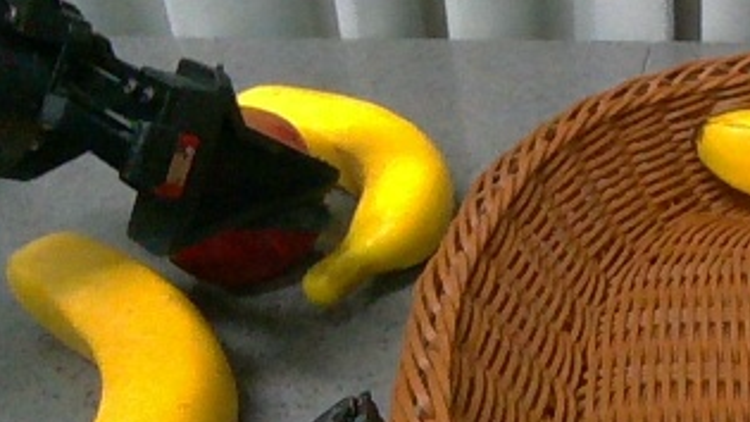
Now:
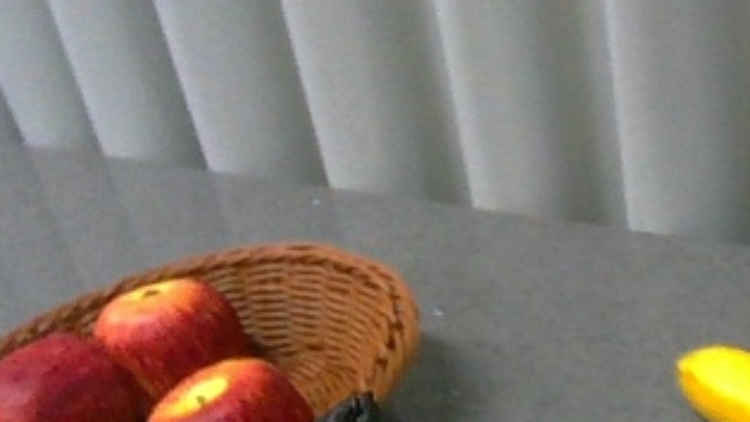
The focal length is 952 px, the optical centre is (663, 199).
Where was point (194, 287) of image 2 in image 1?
out of view
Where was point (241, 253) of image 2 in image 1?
out of view
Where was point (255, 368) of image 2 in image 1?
out of view
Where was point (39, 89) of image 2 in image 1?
out of view
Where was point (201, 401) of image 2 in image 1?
out of view
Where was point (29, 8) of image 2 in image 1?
out of view
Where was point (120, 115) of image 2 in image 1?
out of view
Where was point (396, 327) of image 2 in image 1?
out of view
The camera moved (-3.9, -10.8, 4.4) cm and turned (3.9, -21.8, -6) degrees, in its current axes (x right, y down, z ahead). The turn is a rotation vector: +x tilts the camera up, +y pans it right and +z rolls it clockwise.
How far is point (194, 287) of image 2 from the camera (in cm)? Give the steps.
Match in image 1: out of view, so can't triangulate
Estimated depth ≈ 49.3 cm
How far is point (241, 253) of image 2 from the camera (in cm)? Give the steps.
Match in image 1: out of view, so can't triangulate
Estimated depth ≈ 56.9 cm
